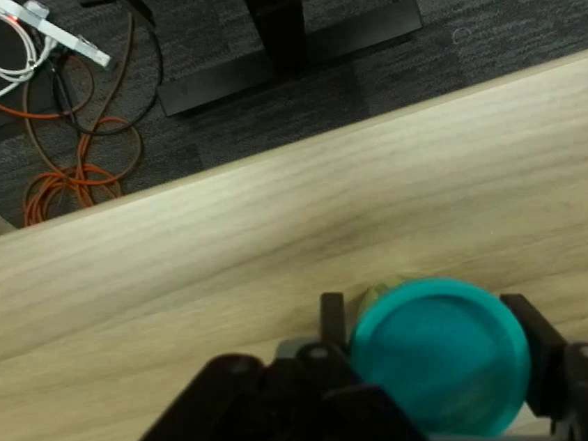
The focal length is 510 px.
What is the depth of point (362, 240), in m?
0.19
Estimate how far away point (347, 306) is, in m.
0.19
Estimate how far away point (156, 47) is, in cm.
120.7
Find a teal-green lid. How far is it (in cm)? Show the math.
Position in the image: (437, 345)
Edges: (382, 296), (516, 414)
Apparent span = sqrt((516 - 382)**2 + (414 - 296)**2) = 179 px
True span ~ 5.0 cm
Depth = focal length * true span / apparent span = 510 * 5.0 / 179 = 14.2 cm
